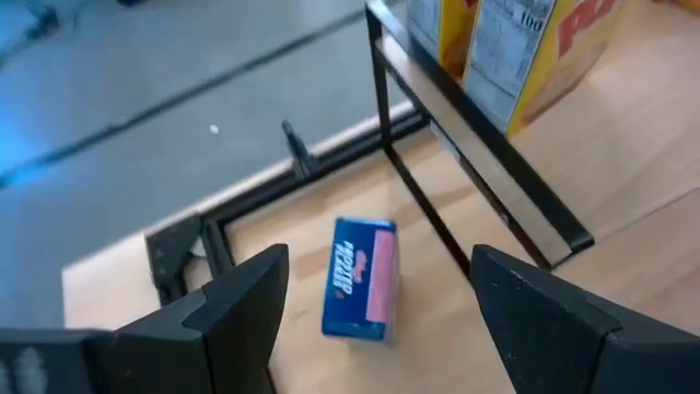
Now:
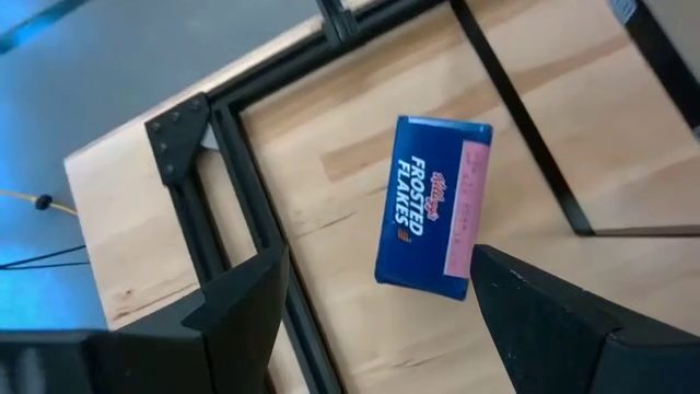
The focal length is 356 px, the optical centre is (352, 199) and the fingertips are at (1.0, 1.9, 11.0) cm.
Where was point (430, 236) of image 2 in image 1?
[356, 294]
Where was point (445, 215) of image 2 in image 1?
[366, 279]
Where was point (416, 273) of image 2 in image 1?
[348, 320]
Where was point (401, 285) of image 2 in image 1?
[339, 334]
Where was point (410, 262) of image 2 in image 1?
[345, 313]
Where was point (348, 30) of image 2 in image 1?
[311, 167]
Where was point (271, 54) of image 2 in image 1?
[253, 183]
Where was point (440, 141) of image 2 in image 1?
[361, 231]
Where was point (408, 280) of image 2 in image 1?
[344, 328]
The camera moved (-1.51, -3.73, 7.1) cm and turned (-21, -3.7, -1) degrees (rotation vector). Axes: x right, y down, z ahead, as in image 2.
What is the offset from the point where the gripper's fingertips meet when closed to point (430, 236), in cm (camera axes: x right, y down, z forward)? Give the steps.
Same point in image 1: (356, 294)
Lens distortion: small
Without the rotation = (356, 294) rotated by (21, 3.7, 1) degrees = (378, 162)
Disparity in y = 162 − 236 = -74 px
Pixels from centre = 162 − 199 = -37 px
Depth = (focal length × move down − pixels from centre × move ahead) ÷ disparity = (356 × (-3.73) − (-37) × 7.1) ÷ (-74) = (-1327.88 − (-262.7)) ÷ (-74) = -1065.18 ÷ (-74) = 14.4 cm
Right of the camera = (x − centre x) × depth ÷ focal length = (430 − 352) × 14.4 ÷ 356 = 3.2 cm
Down from the camera = (y − centre y) × depth ÷ focal length = (236 − 199) × 14.4 ÷ 356 = 1.5 cm
From the fingertips = (right, down, depth) − fingertips = (3.2, 1.5, 14.4) − (1.0, 1.9, 11.0) = (2.2, -0.4, 3.4) cm
If I closed now, would that point be between the fingertips? no
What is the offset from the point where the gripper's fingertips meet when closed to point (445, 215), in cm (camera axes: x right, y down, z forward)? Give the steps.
Same point in image 1: (366, 279)
Lens distortion: small
Without the rotation = (366, 279) rotated by (21, 3.7, 1) degrees = (389, 147)
Disparity in y = 147 − 215 = -68 px
Pixels from centre = 147 − 199 = -52 px
Depth = (focal length × move down − pixels from centre × move ahead) ÷ disparity = (356 × (-3.73) − (-52) × 7.1) ÷ (-68) = (-1327.88 − (-369.2)) ÷ (-68) = -958.68 ÷ (-68) = 14.1 cm
Right of the camera = (x − centre x) × depth ÷ focal length = (445 − 352) × 14.1 ÷ 356 = 3.7 cm
Down from the camera = (y − centre y) × depth ÷ focal length = (215 − 199) × 14.1 ÷ 356 = 0.6 cm
From the fingertips = (right, down, depth) − fingertips = (3.7, 0.6, 14.1) − (1.0, 1.9, 11.0) = (2.7, -1.3, 3.1) cm
If I closed now, would that point be between the fingertips? no
